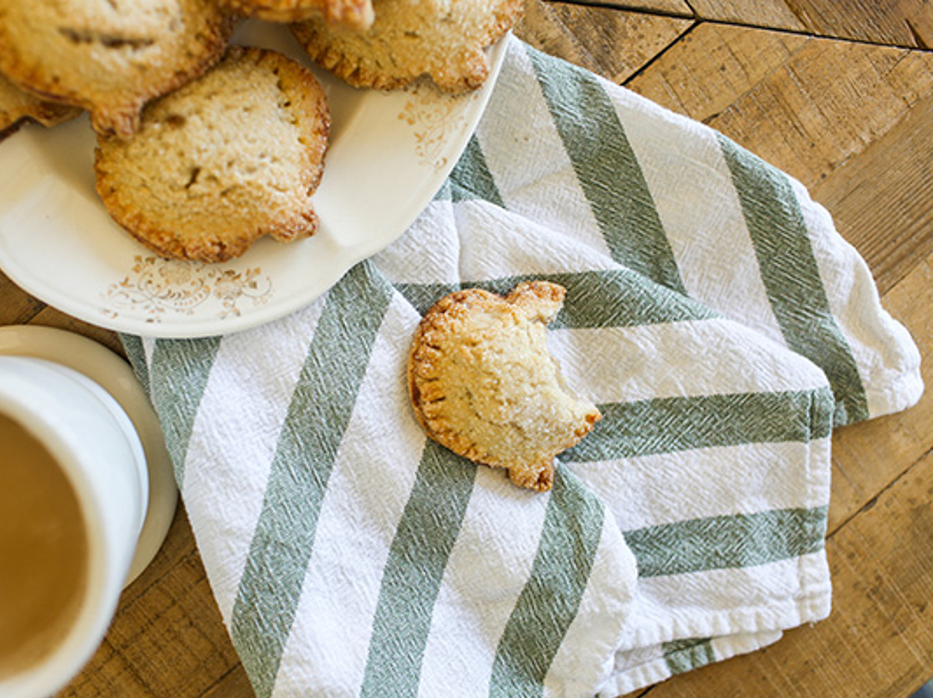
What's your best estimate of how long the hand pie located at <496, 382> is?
It's 3.4 inches long.
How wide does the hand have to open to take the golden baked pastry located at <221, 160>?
3.5 inches wide.
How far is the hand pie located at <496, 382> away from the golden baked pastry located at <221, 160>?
That's roughly 5.4 inches.
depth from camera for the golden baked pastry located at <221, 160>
It's about 17.5 inches away.
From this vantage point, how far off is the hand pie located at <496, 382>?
That's 19.0 inches.
